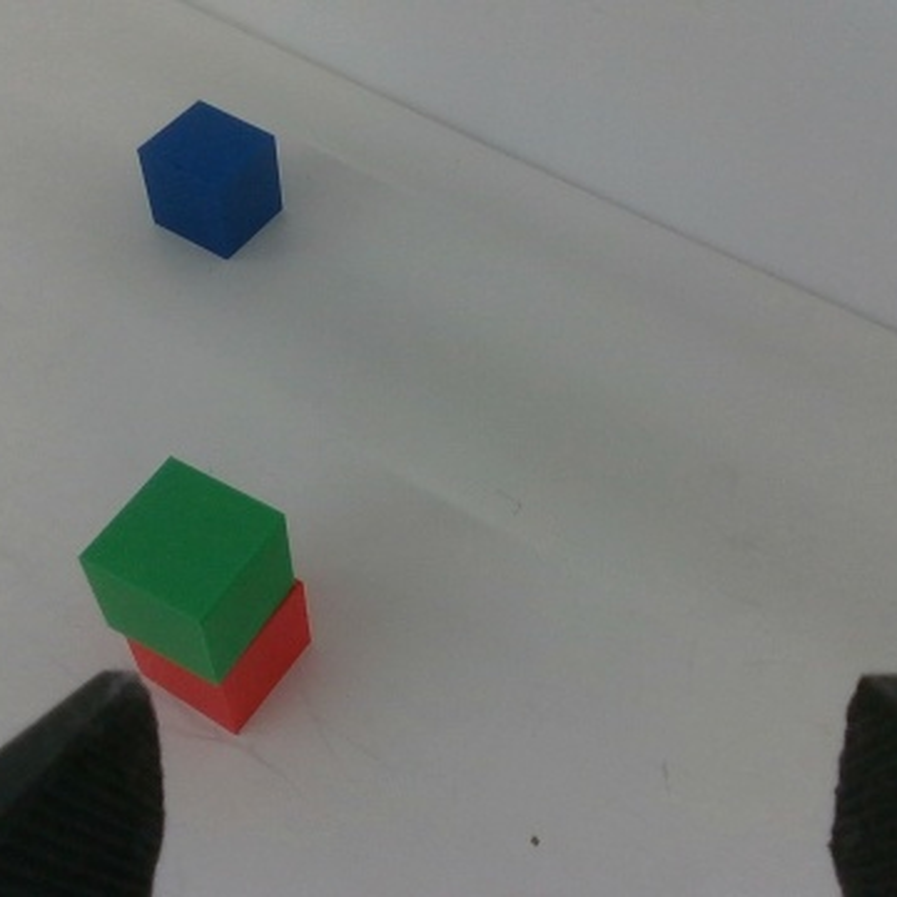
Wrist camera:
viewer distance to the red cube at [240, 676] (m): 0.43
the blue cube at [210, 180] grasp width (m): 0.08
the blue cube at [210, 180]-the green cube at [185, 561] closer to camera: green cube
